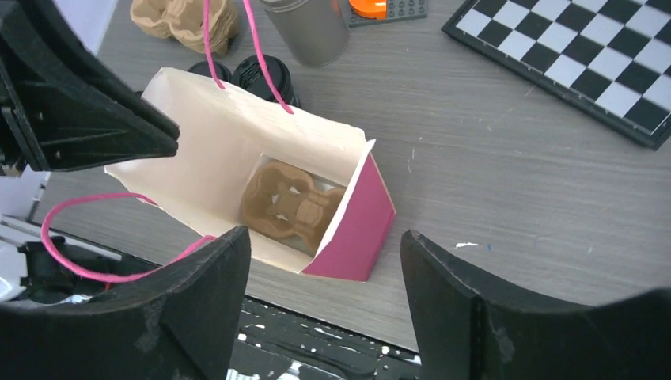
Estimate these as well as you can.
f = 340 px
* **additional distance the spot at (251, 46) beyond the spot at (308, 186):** 13.2 cm
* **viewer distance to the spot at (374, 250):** 44.1 cm
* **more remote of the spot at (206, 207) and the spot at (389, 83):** The spot at (389, 83)
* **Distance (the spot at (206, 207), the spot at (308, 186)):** 14.4 cm
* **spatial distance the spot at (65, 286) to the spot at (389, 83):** 57.8 cm
